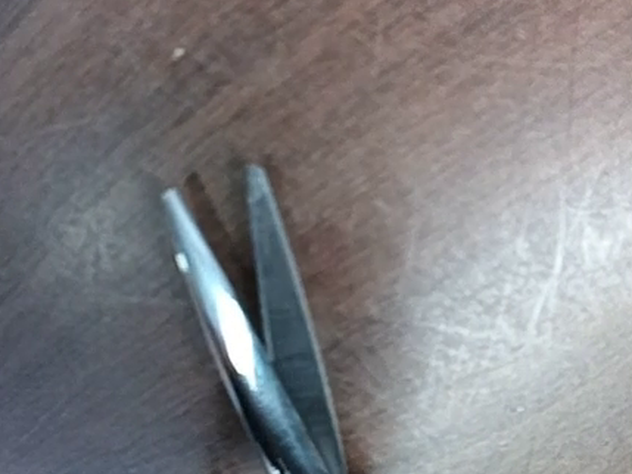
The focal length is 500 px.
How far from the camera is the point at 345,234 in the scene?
0.249 ft

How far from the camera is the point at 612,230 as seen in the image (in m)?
0.078

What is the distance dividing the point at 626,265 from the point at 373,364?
51 mm

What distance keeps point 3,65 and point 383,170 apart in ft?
0.203

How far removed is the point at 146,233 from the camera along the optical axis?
0.074 metres

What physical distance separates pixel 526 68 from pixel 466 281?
0.036 m

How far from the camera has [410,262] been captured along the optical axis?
0.255ft

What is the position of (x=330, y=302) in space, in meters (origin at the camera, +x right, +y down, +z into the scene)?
(0.002, 0.010, 0.079)

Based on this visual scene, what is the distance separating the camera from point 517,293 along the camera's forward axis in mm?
80

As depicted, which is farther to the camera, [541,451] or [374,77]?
[541,451]

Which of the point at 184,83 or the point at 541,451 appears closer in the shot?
the point at 184,83

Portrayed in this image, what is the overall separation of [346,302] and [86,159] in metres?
0.047

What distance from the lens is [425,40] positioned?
6.8cm

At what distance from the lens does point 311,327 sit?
8.0cm

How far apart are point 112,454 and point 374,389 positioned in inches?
2.12

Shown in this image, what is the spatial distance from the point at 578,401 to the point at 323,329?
57 millimetres

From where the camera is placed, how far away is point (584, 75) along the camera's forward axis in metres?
0.070

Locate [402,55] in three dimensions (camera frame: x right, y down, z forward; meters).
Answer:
(0.013, -0.026, 0.068)

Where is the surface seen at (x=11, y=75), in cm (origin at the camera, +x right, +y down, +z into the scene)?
(-4.7, -2.6, 6.5)

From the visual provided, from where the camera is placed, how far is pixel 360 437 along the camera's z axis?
0.088 m

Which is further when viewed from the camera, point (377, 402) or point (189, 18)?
point (377, 402)
